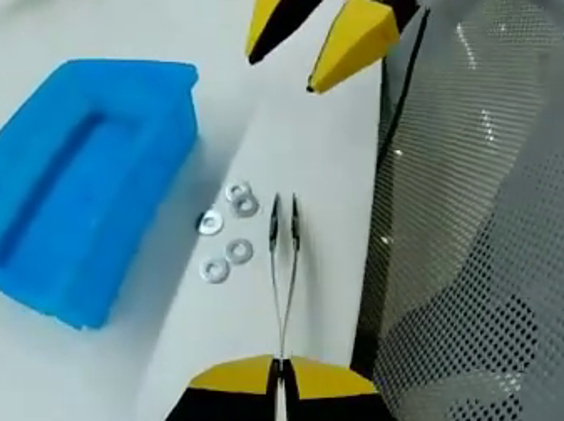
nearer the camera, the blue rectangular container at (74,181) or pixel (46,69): The blue rectangular container at (74,181)
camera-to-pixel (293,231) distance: 7.9in
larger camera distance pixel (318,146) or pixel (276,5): Pixel (318,146)
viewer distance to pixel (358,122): 10.0in
